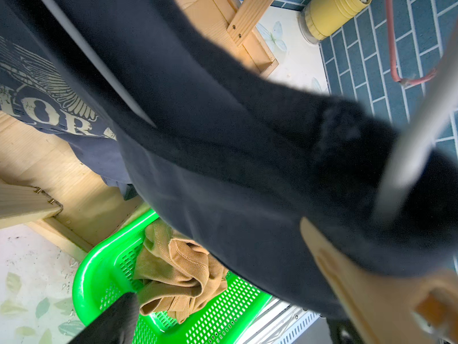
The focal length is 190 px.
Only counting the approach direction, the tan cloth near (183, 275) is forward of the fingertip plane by 16 centimetres.
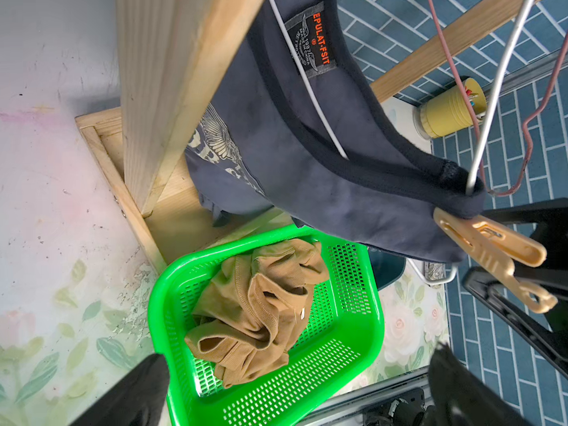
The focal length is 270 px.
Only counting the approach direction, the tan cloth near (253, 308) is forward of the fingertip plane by 22 centimetres.
